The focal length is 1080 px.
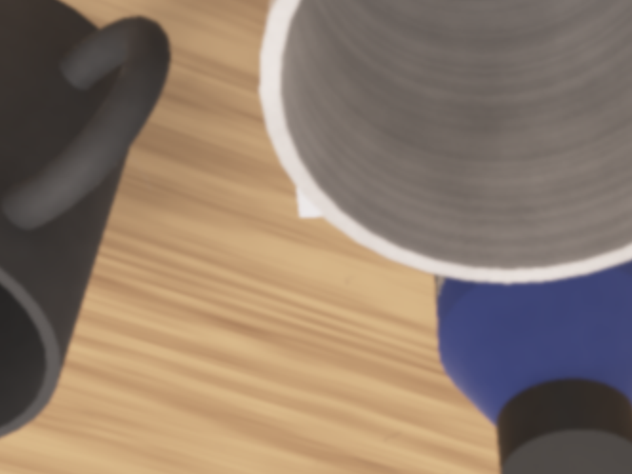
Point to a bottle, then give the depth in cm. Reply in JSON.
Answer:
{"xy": [558, 377], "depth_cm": 22.3}

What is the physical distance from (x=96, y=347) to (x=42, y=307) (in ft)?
0.495

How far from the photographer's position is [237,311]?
0.364 m

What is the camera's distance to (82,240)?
25.6 centimetres

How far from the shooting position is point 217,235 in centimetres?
34.1

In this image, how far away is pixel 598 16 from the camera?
232 millimetres

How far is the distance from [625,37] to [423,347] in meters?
0.174

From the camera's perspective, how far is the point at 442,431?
40.2cm

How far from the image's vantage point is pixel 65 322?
0.798 ft

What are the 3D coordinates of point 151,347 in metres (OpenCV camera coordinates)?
(-0.057, 0.038, 0.378)

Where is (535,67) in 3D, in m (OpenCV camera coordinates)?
(0.048, -0.037, 0.232)

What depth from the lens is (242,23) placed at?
0.288 m

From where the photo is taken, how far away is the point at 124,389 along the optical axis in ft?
1.294
